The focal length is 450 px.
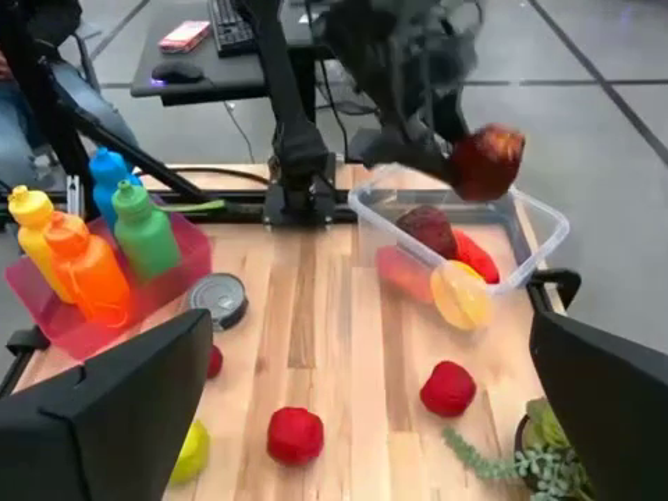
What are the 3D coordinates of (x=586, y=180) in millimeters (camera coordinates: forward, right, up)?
(2359, 1322, 368)

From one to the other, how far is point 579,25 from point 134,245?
4.485 m

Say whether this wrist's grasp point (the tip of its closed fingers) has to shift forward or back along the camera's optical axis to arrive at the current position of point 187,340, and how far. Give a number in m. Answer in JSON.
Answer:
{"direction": "back", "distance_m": 0.019}

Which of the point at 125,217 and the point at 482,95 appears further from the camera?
the point at 482,95

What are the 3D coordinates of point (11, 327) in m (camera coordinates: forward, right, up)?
(1.636, -1.189, -0.285)

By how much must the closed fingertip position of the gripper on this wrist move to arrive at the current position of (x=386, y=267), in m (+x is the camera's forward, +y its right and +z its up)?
(0.565, 0.068, -0.007)

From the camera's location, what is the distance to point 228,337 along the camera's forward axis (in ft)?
2.124

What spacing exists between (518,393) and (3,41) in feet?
2.664

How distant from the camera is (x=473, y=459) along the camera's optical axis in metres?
0.519

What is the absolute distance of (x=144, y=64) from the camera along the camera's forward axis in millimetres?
1124

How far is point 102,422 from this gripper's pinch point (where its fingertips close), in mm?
63

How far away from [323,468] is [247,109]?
2.528 meters

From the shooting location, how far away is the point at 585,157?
2.503 metres

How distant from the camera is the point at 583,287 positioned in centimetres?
184.3

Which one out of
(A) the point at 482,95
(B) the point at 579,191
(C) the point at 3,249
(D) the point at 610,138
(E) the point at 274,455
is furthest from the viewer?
(A) the point at 482,95

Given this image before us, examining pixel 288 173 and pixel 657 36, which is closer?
pixel 288 173

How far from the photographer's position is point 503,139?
1.518ft

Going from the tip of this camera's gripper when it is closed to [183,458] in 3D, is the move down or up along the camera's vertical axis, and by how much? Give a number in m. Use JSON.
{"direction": "down", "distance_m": 0.202}

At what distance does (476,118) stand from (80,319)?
2659 millimetres

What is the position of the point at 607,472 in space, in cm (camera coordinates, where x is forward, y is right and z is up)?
(8.2, 5.0, -4.1)

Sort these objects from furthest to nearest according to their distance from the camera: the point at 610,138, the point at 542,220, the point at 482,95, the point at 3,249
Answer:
the point at 482,95, the point at 610,138, the point at 3,249, the point at 542,220

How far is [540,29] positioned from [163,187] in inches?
159.09

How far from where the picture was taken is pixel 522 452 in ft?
1.549

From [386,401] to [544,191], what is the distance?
2053 mm

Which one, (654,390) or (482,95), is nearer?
(654,390)

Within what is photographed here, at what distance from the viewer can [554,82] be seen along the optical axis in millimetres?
3143

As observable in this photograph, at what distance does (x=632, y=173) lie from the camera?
2.394 meters
